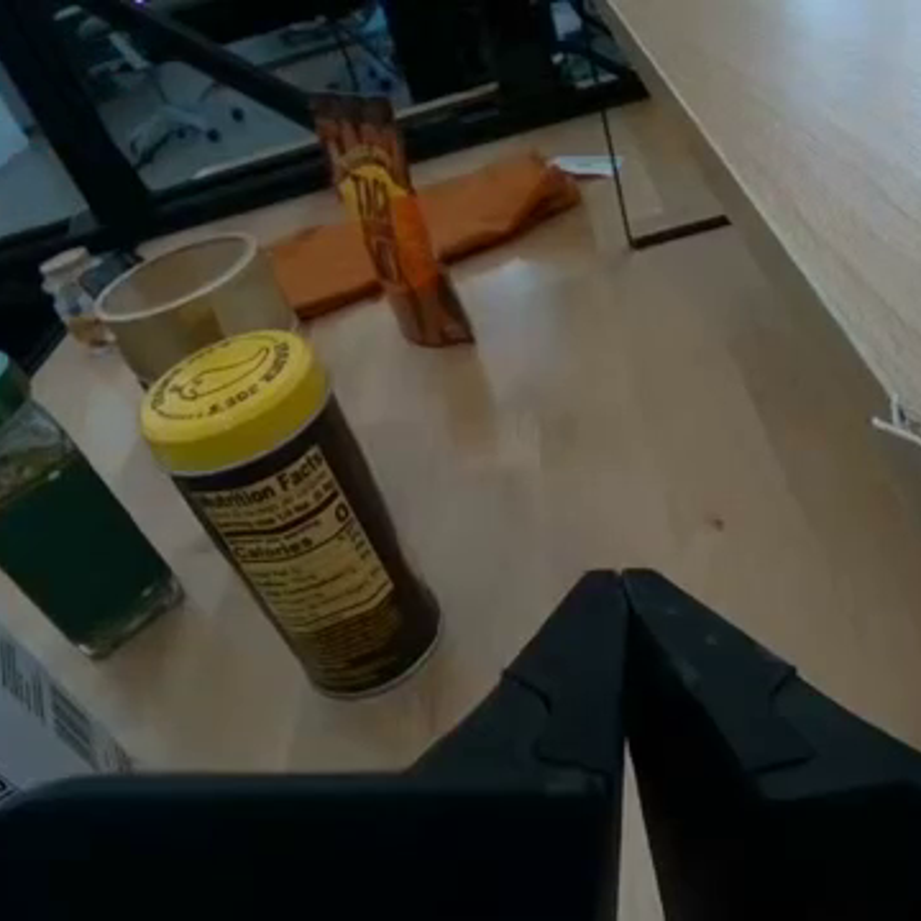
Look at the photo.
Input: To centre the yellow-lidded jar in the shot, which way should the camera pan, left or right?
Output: left
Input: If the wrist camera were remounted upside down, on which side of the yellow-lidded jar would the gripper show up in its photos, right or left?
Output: left
